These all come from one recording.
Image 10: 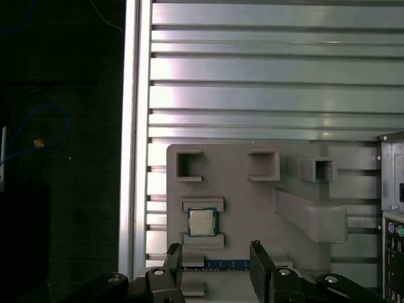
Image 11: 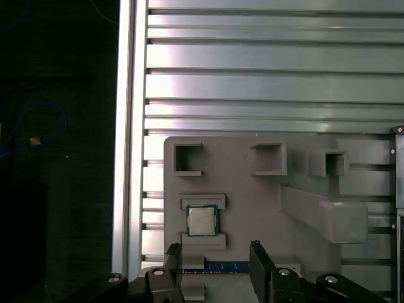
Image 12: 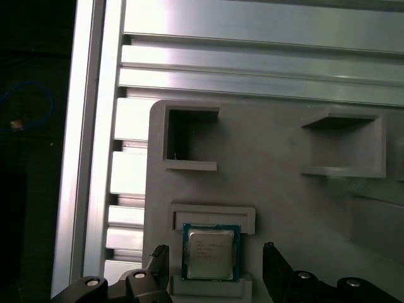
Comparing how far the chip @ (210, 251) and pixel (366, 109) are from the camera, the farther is pixel (366, 109).
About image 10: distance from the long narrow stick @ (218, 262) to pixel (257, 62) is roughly 276 mm
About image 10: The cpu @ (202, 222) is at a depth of 320 mm.
